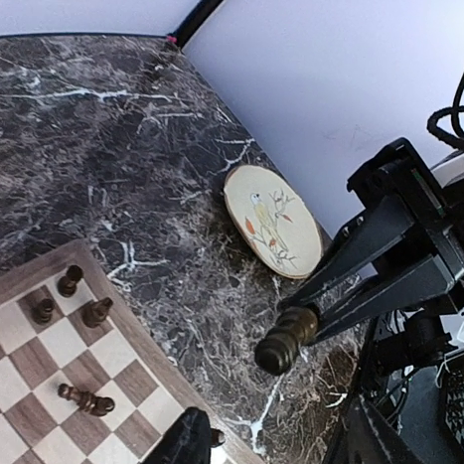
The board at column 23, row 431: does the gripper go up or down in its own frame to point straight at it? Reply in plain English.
In the gripper's own frame, the vertical direction toward the board at column 23, row 431 is down.
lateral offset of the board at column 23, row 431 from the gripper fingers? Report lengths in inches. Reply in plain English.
The left/right gap between the gripper fingers and the board at column 23, row 431 measures 6.7 in left.
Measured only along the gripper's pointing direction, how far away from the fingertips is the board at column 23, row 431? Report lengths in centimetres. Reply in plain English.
Ignoring sideways offset, the board at column 23, row 431 is ahead of the fingertips along the gripper's pointing direction by 3.2 cm.
